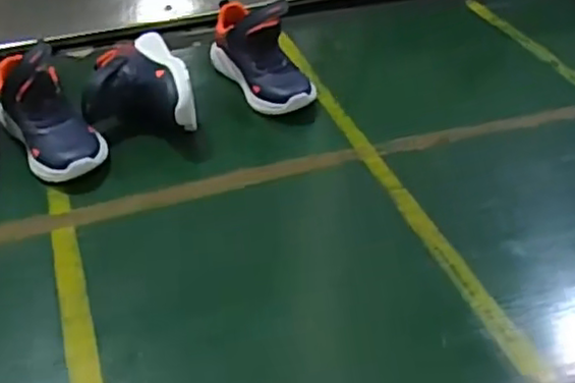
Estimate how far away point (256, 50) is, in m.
0.87
